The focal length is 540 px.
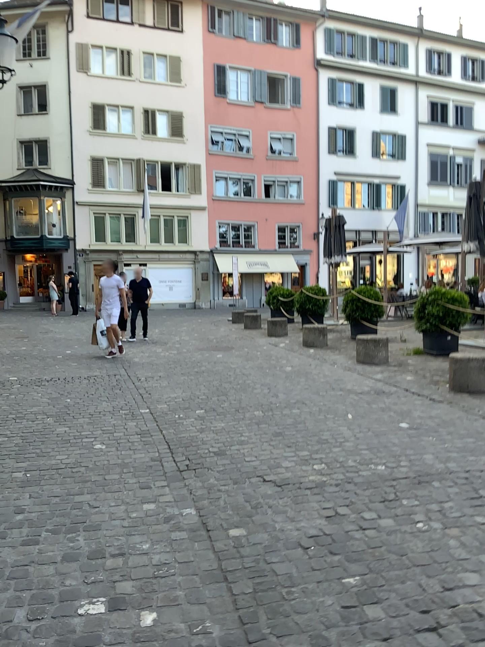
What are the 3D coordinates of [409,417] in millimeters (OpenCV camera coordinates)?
(1548, 928, 4957)

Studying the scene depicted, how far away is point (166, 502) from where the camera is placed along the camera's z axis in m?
3.24

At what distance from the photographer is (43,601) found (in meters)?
2.24

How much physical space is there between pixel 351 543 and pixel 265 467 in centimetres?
118

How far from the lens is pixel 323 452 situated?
4082 millimetres

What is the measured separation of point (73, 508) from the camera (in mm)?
3145

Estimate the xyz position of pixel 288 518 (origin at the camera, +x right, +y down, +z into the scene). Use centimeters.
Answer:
(26, 113, 300)

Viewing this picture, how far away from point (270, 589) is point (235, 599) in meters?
0.16

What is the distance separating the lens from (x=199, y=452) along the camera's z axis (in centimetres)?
417

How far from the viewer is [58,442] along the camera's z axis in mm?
4422

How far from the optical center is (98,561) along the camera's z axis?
8.38ft

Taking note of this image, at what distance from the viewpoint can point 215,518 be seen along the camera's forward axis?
3029mm

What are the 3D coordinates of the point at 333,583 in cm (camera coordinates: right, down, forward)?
(40, 117, 235)

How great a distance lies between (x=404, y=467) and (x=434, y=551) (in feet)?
3.82

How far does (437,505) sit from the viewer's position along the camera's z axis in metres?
3.11
